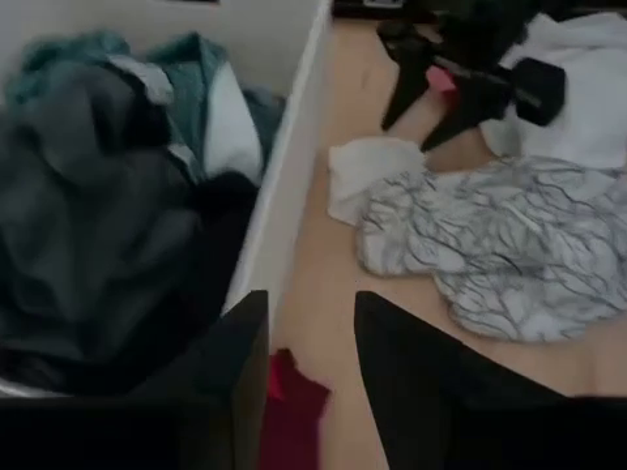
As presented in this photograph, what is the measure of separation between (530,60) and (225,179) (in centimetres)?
26.7

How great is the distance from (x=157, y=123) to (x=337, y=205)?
22.0 centimetres

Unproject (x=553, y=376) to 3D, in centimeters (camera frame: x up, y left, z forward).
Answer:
(-12.7, -21.3, 39.4)

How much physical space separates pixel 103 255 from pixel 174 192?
0.205 feet

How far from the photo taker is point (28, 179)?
0.817ft

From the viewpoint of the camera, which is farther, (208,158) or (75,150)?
(208,158)

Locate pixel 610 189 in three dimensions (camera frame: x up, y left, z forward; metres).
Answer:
(0.041, -0.268, 0.407)

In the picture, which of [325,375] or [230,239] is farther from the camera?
[325,375]

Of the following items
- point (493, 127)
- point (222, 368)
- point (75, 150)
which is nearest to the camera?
point (222, 368)

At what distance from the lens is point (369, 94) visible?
549mm

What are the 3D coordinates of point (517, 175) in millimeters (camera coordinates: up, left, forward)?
(57, -194, 423)

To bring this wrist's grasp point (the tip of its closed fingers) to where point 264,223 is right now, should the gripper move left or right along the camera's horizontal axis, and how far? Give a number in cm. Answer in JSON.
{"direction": "left", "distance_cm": 3.0}

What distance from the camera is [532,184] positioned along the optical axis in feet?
1.356

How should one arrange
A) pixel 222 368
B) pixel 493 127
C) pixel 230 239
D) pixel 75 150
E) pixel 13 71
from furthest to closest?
pixel 493 127
pixel 13 71
pixel 230 239
pixel 75 150
pixel 222 368

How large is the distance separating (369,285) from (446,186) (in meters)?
0.124

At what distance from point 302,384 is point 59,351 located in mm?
202

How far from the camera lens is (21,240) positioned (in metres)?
0.256

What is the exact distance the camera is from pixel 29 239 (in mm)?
256

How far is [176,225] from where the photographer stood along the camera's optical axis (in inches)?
10.86

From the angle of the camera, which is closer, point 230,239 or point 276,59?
point 230,239

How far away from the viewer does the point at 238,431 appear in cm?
6.5

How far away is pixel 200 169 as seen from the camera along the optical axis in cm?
32.7

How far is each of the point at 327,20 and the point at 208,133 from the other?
126 mm

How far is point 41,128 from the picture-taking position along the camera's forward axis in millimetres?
244

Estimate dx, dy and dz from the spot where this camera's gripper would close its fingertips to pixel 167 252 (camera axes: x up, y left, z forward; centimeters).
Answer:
(0.8, 9.7, 16.4)

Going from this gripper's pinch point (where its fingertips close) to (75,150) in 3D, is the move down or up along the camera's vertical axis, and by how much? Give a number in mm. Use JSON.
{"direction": "up", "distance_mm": 72}

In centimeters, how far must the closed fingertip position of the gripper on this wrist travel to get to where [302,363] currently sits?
31.0
